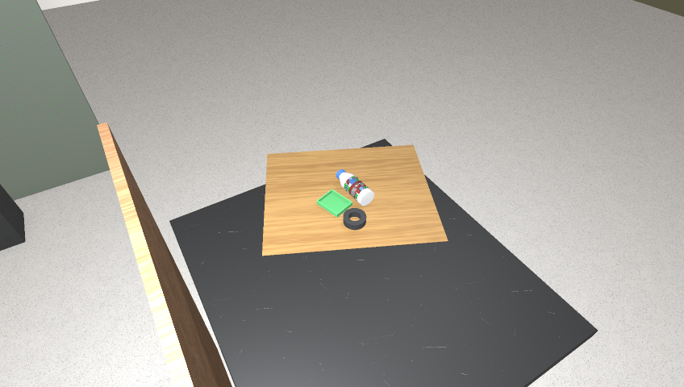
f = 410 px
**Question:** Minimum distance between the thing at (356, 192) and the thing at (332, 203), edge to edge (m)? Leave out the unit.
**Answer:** 0.011

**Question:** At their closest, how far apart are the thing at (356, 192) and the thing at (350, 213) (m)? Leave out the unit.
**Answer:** 0.018

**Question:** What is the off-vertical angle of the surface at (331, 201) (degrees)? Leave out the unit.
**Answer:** 89

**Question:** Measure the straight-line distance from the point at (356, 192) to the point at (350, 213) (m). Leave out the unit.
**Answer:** 0.064

